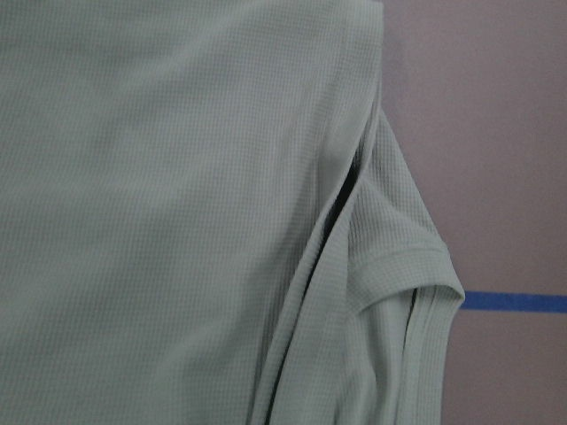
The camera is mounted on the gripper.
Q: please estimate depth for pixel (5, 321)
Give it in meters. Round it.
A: 0.17 m, roughly.
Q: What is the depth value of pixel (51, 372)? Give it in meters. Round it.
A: Its depth is about 0.17 m.
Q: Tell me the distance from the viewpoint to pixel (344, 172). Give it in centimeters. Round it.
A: About 21 cm from the camera.
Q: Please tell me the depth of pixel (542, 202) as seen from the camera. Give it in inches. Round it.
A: I'd say 9 in.
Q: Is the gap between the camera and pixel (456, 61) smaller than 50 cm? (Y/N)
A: Y
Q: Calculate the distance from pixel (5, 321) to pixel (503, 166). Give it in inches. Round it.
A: My estimate is 10 in.
